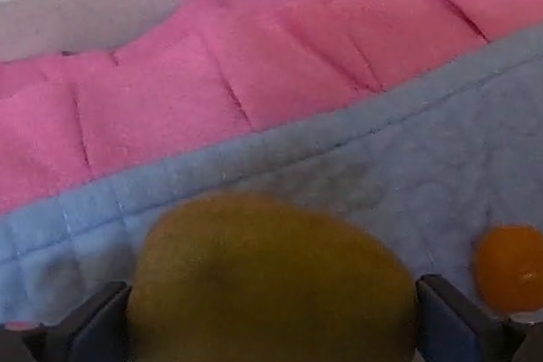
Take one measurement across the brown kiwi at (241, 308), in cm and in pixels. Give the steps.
Physical size ≈ 6.1 cm
Opposite edges: (132, 284), (415, 347)
Size in the image = √((415 − 132)² + (347 − 284)²) = 290 px
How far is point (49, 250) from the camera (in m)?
0.171
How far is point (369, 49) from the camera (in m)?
0.227
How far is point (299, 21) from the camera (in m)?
0.228
